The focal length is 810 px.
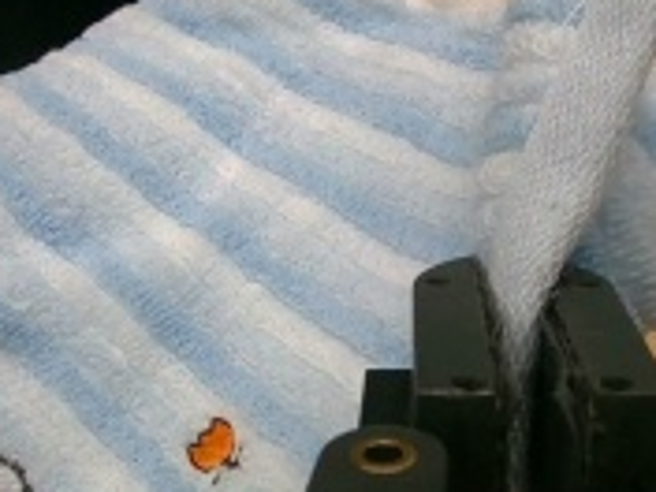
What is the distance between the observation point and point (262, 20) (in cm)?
20.1

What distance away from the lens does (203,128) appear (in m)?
0.184

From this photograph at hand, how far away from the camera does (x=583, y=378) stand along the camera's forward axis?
0.077 meters

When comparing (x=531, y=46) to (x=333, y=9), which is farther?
(x=333, y=9)

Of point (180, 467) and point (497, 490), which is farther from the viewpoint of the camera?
point (180, 467)

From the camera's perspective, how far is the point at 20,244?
6.07 inches

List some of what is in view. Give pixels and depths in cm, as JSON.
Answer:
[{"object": "towel", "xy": [113, 314], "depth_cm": 14.6}]

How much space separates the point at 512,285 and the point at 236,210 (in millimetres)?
83

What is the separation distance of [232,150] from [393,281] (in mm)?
54

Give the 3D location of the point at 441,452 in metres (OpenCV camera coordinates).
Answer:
(0.010, 0.018, 0.069)

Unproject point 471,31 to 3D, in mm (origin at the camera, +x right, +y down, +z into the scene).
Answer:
(33, -48, 181)

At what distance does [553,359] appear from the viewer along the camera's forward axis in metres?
0.086

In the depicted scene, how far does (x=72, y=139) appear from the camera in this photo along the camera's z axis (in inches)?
6.99

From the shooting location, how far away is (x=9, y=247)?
15.3 cm

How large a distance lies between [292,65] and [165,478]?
107mm

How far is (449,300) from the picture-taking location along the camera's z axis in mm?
96

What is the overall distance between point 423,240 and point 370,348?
0.029 metres

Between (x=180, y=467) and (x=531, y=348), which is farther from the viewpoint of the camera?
(x=180, y=467)
